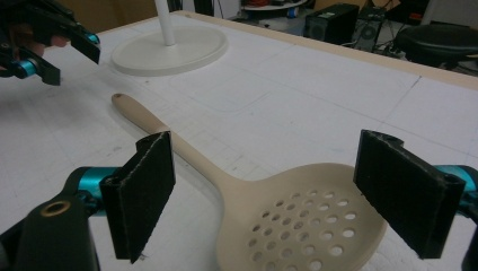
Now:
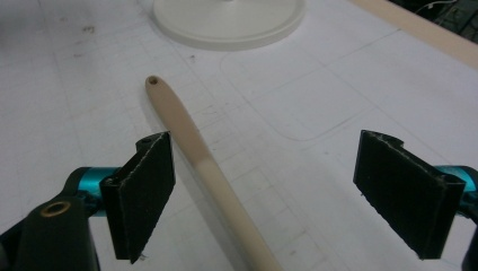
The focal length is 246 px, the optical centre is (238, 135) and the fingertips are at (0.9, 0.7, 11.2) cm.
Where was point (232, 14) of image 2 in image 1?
[174, 51]
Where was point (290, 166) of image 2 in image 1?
[227, 125]
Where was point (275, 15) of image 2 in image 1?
[206, 47]
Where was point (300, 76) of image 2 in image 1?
[229, 78]
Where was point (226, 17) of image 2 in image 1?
[169, 54]
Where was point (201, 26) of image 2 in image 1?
[151, 61]
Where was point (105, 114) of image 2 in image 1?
[80, 125]
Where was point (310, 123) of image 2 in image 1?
[239, 101]
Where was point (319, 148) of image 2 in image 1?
[247, 113]
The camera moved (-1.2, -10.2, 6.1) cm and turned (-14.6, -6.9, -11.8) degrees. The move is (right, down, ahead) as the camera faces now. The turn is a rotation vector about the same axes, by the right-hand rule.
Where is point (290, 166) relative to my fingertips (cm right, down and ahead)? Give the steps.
In image 1: (227, 125)
Lens distortion: small
Without the rotation = (227, 125) rotated by (14.6, 6.9, 11.8) degrees = (266, 61)
Parallax in y = 61 − 166 = -105 px
Pixels from centre = 61 − 135 = -74 px
Depth = (focal length × move down − pixels from centre × move ahead) ÷ parallax = (246 × (-10.2) − (-74) × 6.1) ÷ (-105) = (-2509.2 − (-451.4)) ÷ (-105) = -2057.8 ÷ (-105) = 19.6 cm
Right of the camera = (x − centre x) × depth ÷ focal length = (290 − 238) × 19.6 ÷ 246 = 4.1 cm
Down from the camera = (y − centre y) × depth ÷ focal length = (166 − 135) × 19.6 ÷ 246 = 2.5 cm
Offset = (right, down, depth) − fingertips = (4.1, 2.5, 19.6) − (0.9, 0.7, 11.2) = (3.2, 1.8, 8.4) cm
Between the fingers? no
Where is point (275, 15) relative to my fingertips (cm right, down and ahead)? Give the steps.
In image 1: (206, 47)
Lens distortion: small
Without the rotation = (206, 47) rotated by (14.6, 6.9, 11.8) degrees = (262, -34)
Parallax in y = -34 − 15 = -49 px
Pixels from centre = -34 − 135 = -169 px
Depth = (focal length × move down − pixels from centre × move ahead) ÷ parallax = (246 × (-10.2) − (-169) × 6.1) ÷ (-49) = (-2509.2 − (-1030.9)) ÷ (-49) = -1478.3 ÷ (-49) = 30.2 cm
Right of the camera = (x − centre x) × depth ÷ focal length = (275 − 238) × 30.2 ÷ 246 = 4.5 cm
Down from the camera = (y − centre y) × depth ÷ focal length = (15 − 135) × 30.2 ÷ 246 = -14.7 cm
Offset = (right, down, depth) − fingertips = (4.5, -14.7, 30.2) − (0.9, 0.7, 11.2) = (3.6, -15.4, 19.0) cm
Between the fingers? no
